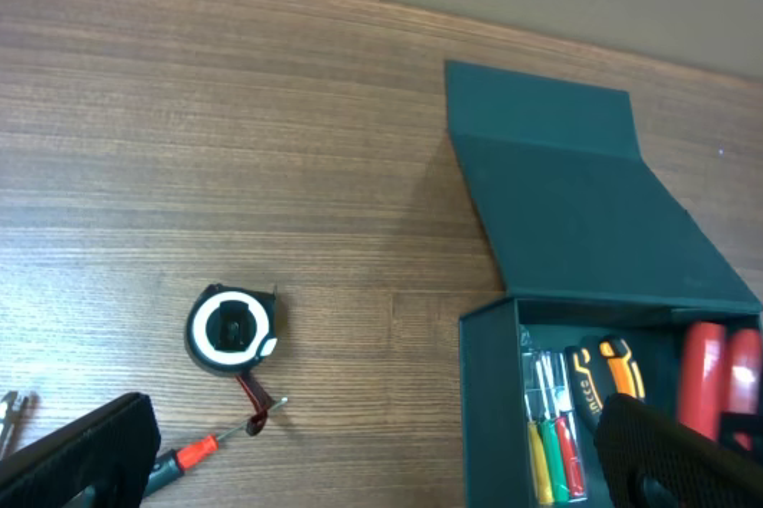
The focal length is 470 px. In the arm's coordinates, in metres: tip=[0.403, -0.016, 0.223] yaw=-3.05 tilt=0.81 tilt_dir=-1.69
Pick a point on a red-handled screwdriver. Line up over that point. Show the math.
Red-handled screwdriver: at (176, 462)
Going straight down, the gripper lands at: (301, 410)
Error right in the picture ≈ -0.073 m
Error up in the picture ≈ -0.031 m
Picture right, in the arm's axes = (cos(yaw), sin(yaw)) = (cos(-3.05), sin(-3.05)) = (-0.996, -0.091)
Picture up, in the arm's axes = (-sin(yaw), cos(yaw)) = (0.091, -0.996)
Move = error right × picture right + error up × picture up = -0.073 × (-0.996, -0.091) + (-0.031) × (0.091, -0.996) = (0.070, 0.038) m
Goal = tip + move = (0.403, -0.016) + (0.070, 0.038) = (0.473, 0.022) m
Distance to move = √(0.070² + 0.038²) = 0.080 m
Already lined up (within 0.02 m)? 0.080 ≥ 0.02, so no
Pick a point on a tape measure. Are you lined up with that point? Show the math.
Tape measure: at (230, 340)
Going straight down, the gripper lands at: (301, 410)
Error right in the picture ≈ -0.048 m
Error up in the picture ≈ 0.040 m
Picture right, in the arm's axes = (cos(yaw), sin(yaw)) = (cos(-3.05), sin(-3.05)) = (-0.996, -0.091)
Picture up, in the arm's axes = (-sin(yaw), cos(yaw)) = (0.091, -0.996)
Move = error right × picture right + error up × picture up = -0.048 × (-0.996, -0.091) + 0.040 × (0.091, -0.996) = (0.051, -0.035) m
Goal = tip + move = (0.403, -0.016) + (0.051, -0.035) = (0.454, -0.051) m
Distance to move = √(0.051² + (-0.035)²) = 0.062 m
Lined up (within 0.02 m)? 0.062 ≥ 0.02, so no
